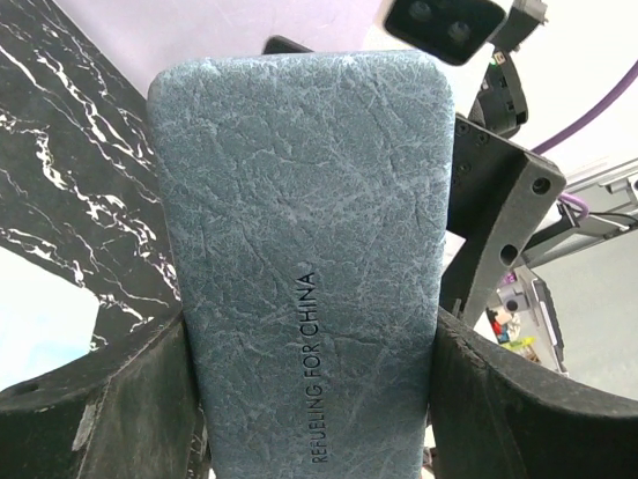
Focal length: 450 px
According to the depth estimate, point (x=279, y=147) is 99 millimetres from the camera.
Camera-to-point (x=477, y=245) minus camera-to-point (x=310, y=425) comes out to 74 millimetres.
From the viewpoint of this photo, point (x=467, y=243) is 208 millimetres away.
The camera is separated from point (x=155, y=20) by 639 millimetres.
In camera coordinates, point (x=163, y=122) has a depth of 96 millimetres.
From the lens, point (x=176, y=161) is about 99 millimetres away.
